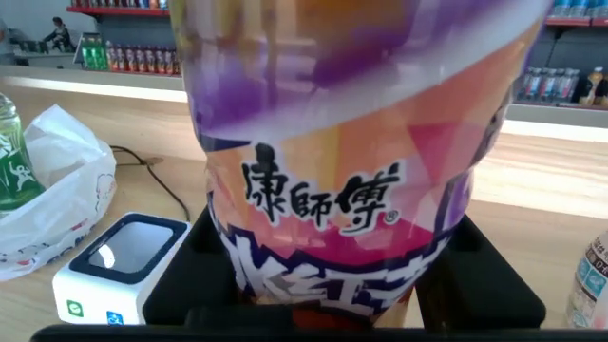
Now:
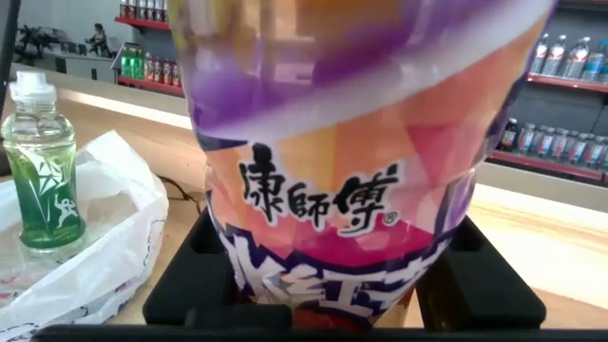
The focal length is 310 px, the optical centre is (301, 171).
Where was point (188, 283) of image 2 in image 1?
on the gripper
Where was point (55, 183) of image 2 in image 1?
[6, 153]
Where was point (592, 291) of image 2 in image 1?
[487, 191]
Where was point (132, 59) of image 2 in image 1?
[93, 49]
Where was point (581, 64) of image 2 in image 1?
out of view
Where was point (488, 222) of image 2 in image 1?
hidden
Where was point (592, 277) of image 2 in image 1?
[485, 179]
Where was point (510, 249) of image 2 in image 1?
hidden
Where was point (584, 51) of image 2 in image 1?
out of view
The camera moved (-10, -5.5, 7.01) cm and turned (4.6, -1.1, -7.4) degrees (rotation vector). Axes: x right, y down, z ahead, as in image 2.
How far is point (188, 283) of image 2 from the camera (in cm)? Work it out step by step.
Match in image 1: it moves with the camera, so can't triangulate
Depth by eye ≈ 7.3 cm
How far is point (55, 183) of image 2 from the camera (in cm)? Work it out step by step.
Match in image 1: (6, 153)
Lens distortion: small
With the camera's turn undone = (6, 153) rotated by (-4.6, 1.1, 7.4) degrees = (22, 141)
Shift in y = 141 - 183 = -42 px
Pixels from centre = 141 - 171 = -30 px
Depth = (focal length × move down - pixels from centre × move ahead) / shift = (310 × (-5.5) - (-30) × 7.01) / (-42) = (-1705 - (-210.3)) / (-42) = -1494.7 / (-42) = 35.6 cm
